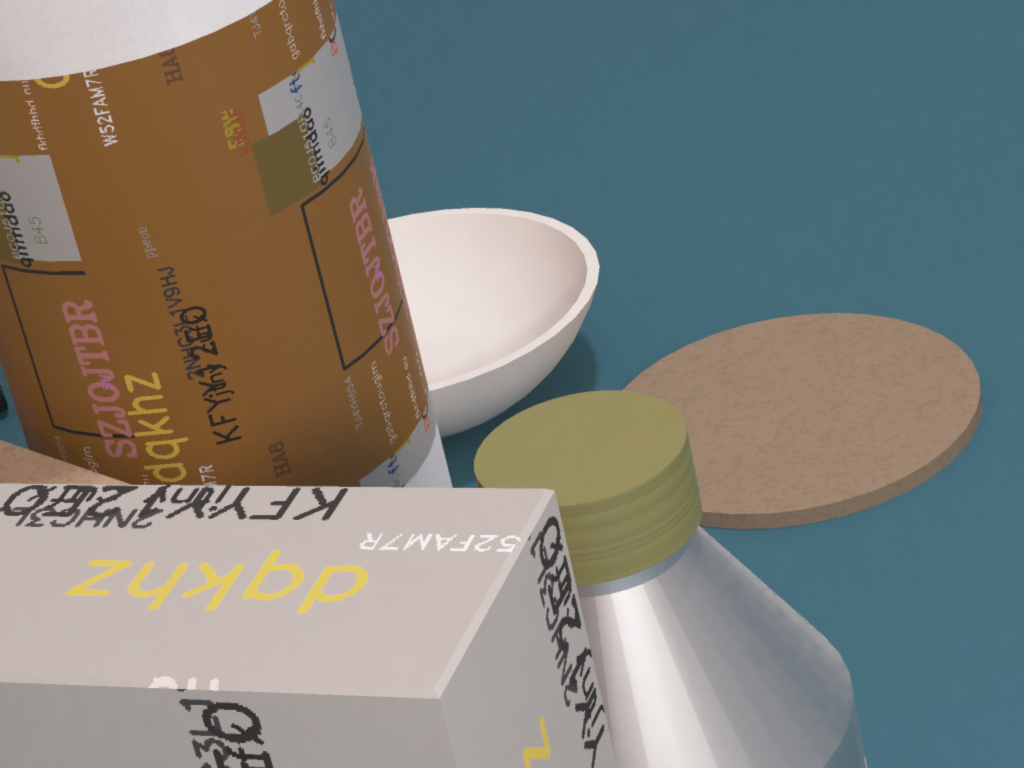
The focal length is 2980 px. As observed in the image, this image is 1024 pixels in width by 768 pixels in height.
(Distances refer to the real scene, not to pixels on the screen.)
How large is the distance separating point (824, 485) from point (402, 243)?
0.159 meters

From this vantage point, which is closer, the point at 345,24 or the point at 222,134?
the point at 222,134

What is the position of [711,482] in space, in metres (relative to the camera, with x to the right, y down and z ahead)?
(0.046, 0.023, 0.686)

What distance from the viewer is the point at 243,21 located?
0.578 meters

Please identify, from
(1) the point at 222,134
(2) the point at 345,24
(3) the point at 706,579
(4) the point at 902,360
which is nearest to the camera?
(3) the point at 706,579

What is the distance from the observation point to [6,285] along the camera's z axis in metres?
0.606

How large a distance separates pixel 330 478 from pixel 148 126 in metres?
0.090

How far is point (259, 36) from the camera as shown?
58.2 cm

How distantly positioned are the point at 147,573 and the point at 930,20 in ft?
1.863

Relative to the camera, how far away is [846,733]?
1.387ft

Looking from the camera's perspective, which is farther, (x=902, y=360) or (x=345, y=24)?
(x=345, y=24)

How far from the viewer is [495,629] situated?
0.353 m

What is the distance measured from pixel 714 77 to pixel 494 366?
21.7cm

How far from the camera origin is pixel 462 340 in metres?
0.770

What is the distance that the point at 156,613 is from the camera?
0.363 meters

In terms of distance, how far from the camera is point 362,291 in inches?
24.39

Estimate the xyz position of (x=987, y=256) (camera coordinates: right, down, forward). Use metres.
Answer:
(0.122, -0.033, 0.761)

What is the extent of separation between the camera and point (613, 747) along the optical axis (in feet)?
1.339

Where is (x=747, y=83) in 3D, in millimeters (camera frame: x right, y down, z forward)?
(70, -89, 883)

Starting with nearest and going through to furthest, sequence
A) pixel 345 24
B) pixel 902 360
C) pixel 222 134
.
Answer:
pixel 222 134, pixel 902 360, pixel 345 24

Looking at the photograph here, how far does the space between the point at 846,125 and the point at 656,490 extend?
1.500ft

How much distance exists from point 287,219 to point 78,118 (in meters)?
0.049

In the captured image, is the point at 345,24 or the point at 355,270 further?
the point at 345,24
